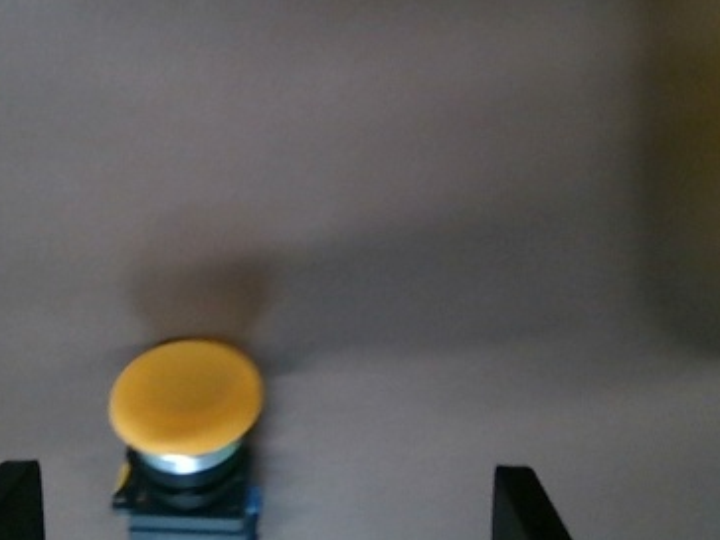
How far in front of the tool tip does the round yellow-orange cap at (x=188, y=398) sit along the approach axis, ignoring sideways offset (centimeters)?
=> about 3 cm
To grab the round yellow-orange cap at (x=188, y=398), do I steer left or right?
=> left
